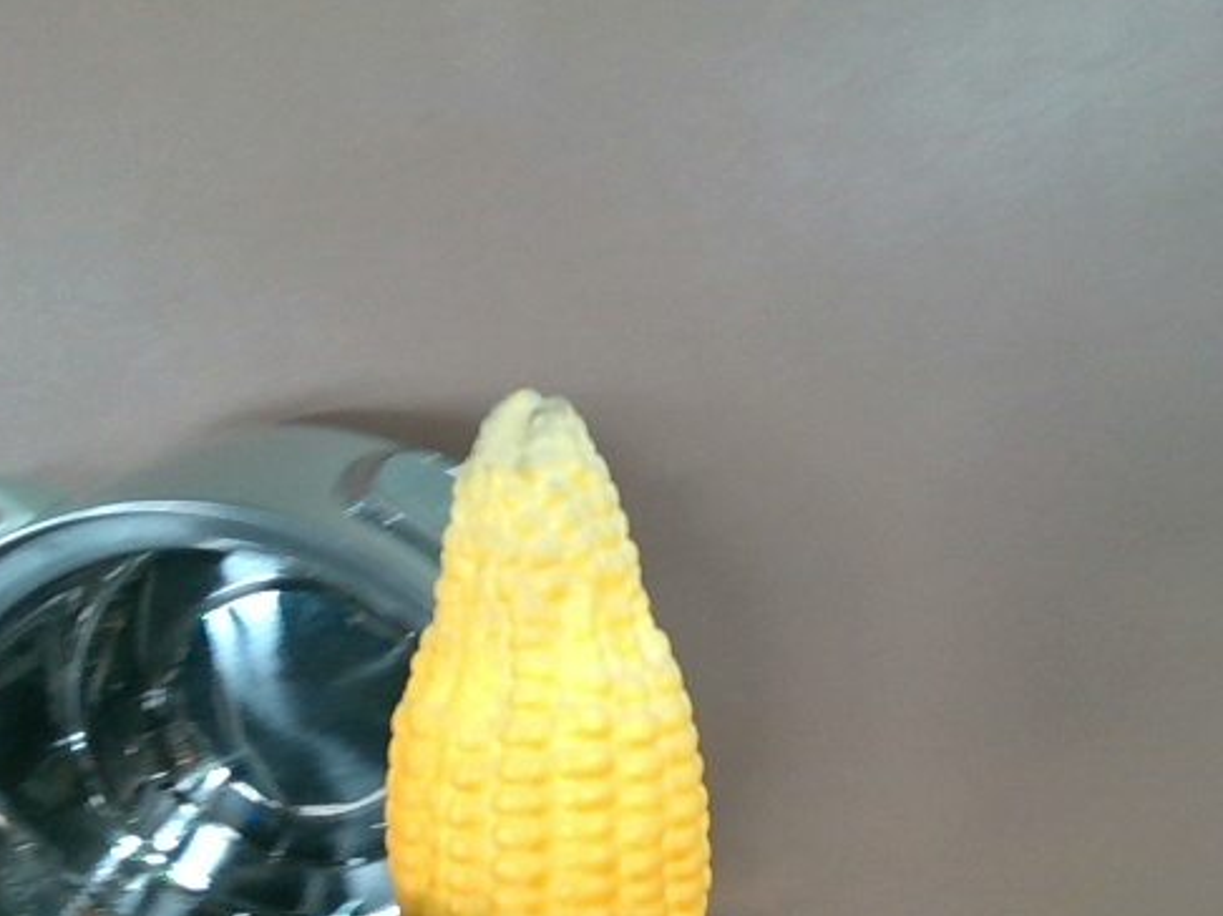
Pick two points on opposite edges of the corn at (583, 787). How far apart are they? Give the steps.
Actual size ≈ 4.0 cm
Edge pixels: (388, 787), (703, 787)
Apparent size = 703 − 388 = 315 px
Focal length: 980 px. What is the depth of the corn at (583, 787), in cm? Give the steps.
Distance = focal length × actual size ÷ apparent size = 980 × 4.0 ÷ 315 = 12.4 cm
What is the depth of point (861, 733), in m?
0.438
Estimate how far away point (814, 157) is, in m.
0.364
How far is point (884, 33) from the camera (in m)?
0.350
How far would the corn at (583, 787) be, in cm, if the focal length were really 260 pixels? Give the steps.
Distance = focal length × actual size ÷ apparent size = 260 × 4.0 ÷ 315 = 3.3 cm
